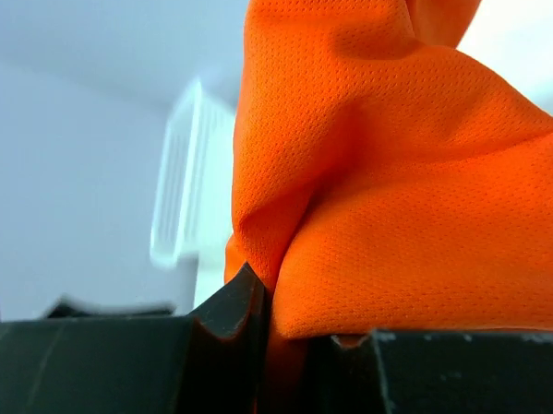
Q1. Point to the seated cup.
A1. Not in frame

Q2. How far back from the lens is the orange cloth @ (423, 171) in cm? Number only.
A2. 9

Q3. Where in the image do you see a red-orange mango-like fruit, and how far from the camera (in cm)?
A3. Not in frame

